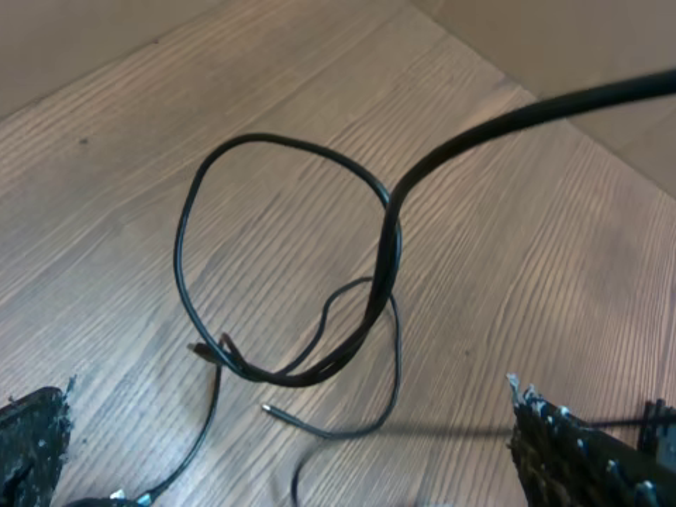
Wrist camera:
Prompt: Does the camera see the spot at pixel column 80, row 396 from a shorter distance than the spot at pixel column 302, row 147? (Y/N)
Response: Y

Prompt: Give me the depth of the spot at pixel column 507, row 61. Answer in a sentence.
Response: By my estimate, the spot at pixel column 507, row 61 is 803 mm from the camera.

Prompt: Along the viewing direction, how far away is the spot at pixel column 540, row 230? Answer in a sentence.
Response: The distance from the camera to the spot at pixel column 540, row 230 comes out to 648 mm.

Prompt: Please compare the spot at pixel column 283, row 244 and the spot at pixel column 30, row 269 and say which is nearer to the camera. Answer in a sentence.
Response: Of the two, the spot at pixel column 283, row 244 and the spot at pixel column 30, row 269, the one nearest the camera is the spot at pixel column 30, row 269.

